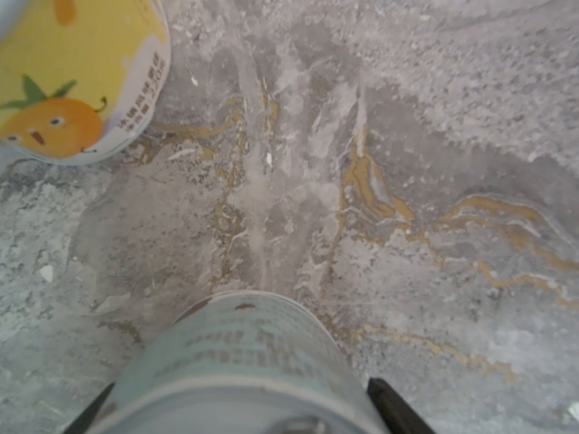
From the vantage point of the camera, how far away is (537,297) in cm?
12.0

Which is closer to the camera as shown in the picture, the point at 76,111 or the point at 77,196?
the point at 76,111

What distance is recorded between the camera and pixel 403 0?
0.113 metres

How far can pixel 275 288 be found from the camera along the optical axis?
10.9 centimetres

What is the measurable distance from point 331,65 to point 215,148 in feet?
0.160

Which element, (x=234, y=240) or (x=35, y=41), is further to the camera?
(x=234, y=240)

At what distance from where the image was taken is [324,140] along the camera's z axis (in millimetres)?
110

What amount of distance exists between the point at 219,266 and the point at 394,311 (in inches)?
2.58

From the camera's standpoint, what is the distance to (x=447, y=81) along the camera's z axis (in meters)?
0.115

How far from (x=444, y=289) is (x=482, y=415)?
0.045 meters

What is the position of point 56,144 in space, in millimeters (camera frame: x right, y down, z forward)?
(-67, -20, 76)

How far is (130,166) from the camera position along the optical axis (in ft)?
0.334

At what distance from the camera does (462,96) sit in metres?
0.116

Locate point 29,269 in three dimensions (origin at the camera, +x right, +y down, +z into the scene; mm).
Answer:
(-98, 19, 97)

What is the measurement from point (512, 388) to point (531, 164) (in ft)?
0.246

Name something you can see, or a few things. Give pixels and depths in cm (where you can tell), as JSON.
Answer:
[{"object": "pale-blue tin", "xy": [235, 346]}, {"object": "counter", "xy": [4, 301], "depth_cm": 9.5}, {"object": "marble floor", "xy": [434, 153], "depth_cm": 11.5}]

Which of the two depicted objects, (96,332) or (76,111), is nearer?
(76,111)

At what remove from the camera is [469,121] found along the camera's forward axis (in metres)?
0.117
